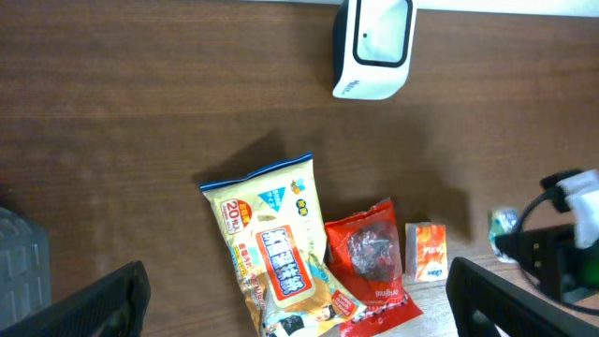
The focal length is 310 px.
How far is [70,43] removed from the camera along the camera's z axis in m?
0.35

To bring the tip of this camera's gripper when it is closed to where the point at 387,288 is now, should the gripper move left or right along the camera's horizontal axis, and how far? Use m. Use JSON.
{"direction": "right", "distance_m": 0.111}

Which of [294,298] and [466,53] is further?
[466,53]

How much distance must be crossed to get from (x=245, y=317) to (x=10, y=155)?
0.32m

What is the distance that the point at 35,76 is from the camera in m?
0.34

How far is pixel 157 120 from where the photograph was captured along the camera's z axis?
370mm

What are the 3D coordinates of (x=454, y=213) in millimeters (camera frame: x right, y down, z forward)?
(234, 68, 460)

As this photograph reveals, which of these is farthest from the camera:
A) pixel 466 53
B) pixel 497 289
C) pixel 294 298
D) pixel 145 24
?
pixel 466 53

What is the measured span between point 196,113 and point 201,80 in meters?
0.04

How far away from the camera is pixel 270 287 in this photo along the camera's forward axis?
1.129 feet

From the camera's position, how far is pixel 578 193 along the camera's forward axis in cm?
30.9

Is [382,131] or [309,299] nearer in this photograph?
[309,299]

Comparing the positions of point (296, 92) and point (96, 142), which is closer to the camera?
point (96, 142)

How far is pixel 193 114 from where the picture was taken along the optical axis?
381 mm

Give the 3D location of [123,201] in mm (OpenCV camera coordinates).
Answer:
(-208, 38, 353)

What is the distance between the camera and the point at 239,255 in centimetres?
34.8

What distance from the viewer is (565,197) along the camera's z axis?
31.7 centimetres

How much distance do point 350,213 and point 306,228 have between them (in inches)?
3.49

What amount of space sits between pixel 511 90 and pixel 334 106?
32.3 cm

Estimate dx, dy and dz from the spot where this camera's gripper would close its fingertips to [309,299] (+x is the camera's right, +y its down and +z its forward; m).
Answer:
(0.011, 0.113, 0.247)

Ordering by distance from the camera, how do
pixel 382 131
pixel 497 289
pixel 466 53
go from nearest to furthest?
pixel 497 289 → pixel 382 131 → pixel 466 53

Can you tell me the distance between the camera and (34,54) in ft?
1.13

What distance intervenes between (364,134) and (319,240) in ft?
0.55

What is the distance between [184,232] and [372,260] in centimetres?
23.5

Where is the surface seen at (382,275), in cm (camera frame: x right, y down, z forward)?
(10.4, 13.5, 38.6)

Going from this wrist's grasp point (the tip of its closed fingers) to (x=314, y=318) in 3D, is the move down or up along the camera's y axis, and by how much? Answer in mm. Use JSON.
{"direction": "down", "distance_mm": 132}

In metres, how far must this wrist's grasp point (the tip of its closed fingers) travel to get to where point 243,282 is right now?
0.28
